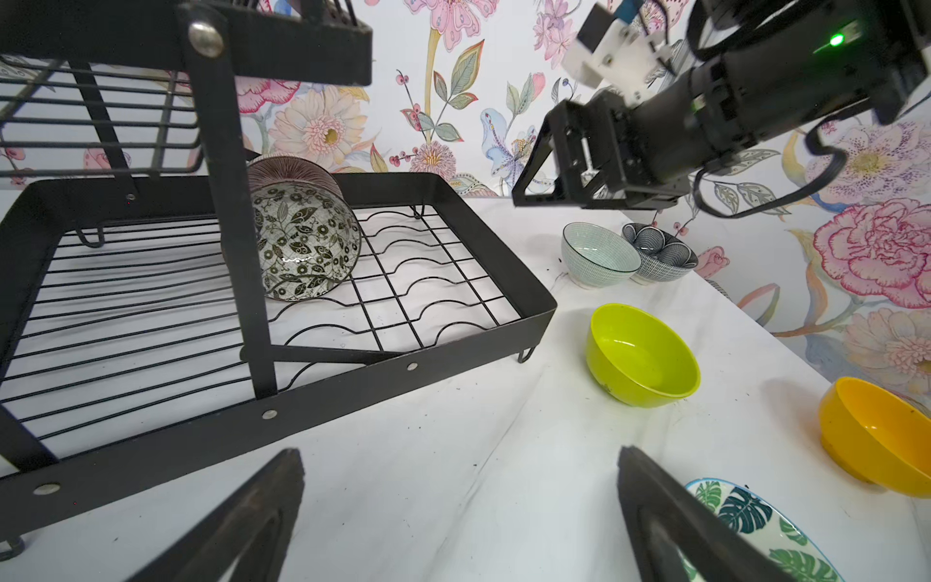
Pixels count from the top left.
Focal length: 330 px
**Toward the lime green bowl seen at (641, 360): must the patterned bowl seen at (308, 231) shift left or right in the frame?**
Right.

**The lime green bowl seen at (641, 360) is the goal: which vertical direction on screen gets the patterned bowl seen at (308, 231) there?**
Down.

**In the direction the gripper is pointing, would moving 400 mm take the fingertips beyond the lime green bowl seen at (641, 360)?**
Yes.

